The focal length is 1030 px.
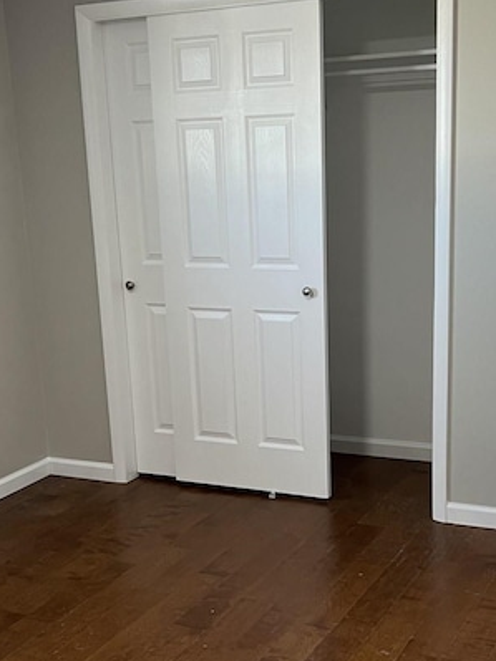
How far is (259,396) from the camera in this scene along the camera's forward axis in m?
4.59

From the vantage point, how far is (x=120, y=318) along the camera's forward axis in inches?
191

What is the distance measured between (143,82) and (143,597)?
229 cm

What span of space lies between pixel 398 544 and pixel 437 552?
6.4 inches

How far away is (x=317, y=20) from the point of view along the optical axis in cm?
418

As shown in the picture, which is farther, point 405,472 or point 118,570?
point 405,472

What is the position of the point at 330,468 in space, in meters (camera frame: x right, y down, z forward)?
(0.39, 0.64, 4.78)

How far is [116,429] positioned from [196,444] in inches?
15.7

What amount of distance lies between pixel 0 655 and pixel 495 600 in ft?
5.47

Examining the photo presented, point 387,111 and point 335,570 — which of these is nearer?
point 335,570

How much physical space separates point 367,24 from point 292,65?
81 cm

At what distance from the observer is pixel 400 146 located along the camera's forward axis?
16.0 feet

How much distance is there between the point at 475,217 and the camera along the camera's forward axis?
3.97 meters

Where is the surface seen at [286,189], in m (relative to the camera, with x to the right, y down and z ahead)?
(0.16, -0.58, 4.36)

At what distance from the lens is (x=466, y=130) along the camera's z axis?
3946 mm

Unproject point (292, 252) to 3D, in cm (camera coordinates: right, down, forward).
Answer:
(19, -32, 440)

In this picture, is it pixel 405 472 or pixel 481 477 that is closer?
pixel 481 477

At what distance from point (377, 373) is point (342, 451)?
17.6 inches

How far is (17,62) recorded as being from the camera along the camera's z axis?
4769 millimetres

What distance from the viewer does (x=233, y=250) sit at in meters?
4.53

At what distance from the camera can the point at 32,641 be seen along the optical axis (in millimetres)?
3339
